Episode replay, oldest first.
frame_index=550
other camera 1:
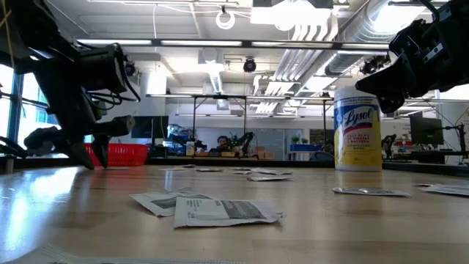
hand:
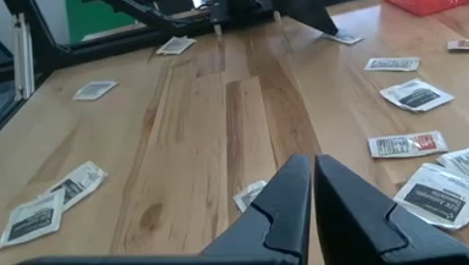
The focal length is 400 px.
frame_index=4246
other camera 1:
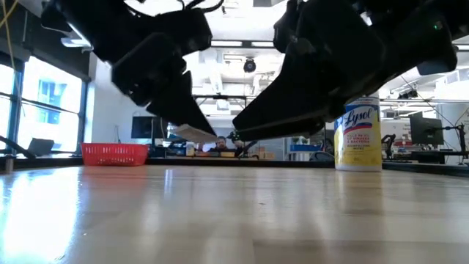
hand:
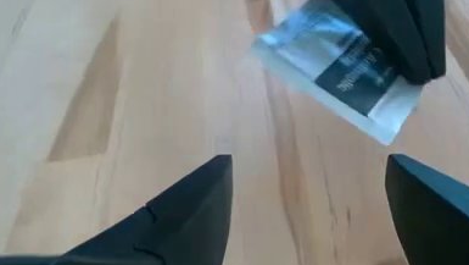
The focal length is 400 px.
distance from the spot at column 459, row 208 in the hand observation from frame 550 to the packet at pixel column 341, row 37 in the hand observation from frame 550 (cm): 35.2
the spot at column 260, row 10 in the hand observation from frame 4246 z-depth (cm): 24.6
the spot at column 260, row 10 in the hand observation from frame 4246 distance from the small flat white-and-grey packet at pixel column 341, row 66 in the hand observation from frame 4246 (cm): 13.4
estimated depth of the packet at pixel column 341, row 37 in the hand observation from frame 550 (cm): 55.5
